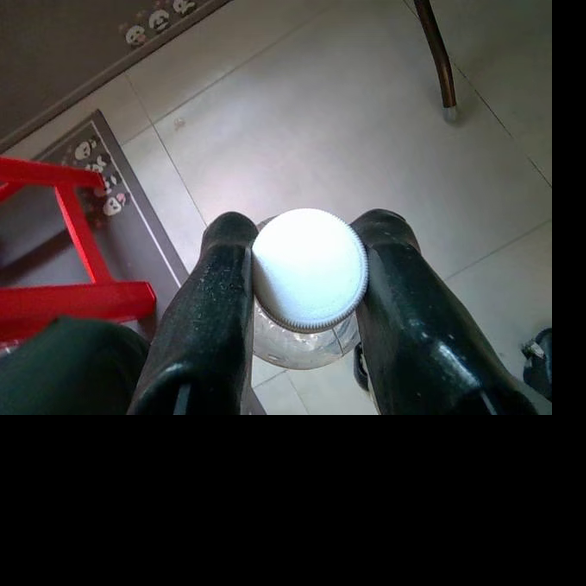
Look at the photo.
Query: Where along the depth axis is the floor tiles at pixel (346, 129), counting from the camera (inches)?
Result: 27.2 in.
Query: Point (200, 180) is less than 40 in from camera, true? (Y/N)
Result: Y.
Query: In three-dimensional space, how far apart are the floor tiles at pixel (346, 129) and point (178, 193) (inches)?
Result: 14.7 in.
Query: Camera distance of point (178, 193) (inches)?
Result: 29.3 in.
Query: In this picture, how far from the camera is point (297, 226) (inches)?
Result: 3.3 in.
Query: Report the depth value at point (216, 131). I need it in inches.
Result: 29.4 in.
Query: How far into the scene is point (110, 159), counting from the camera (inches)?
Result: 31.2 in.
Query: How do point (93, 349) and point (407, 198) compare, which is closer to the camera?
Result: Point (93, 349).
